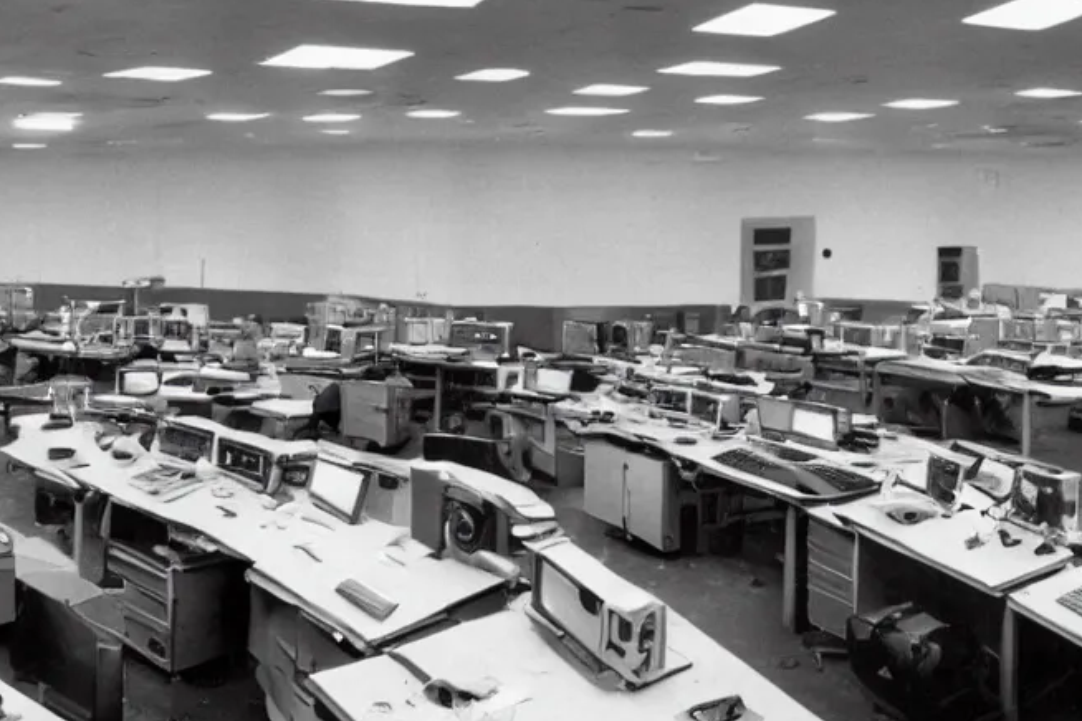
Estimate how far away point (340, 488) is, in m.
4.895
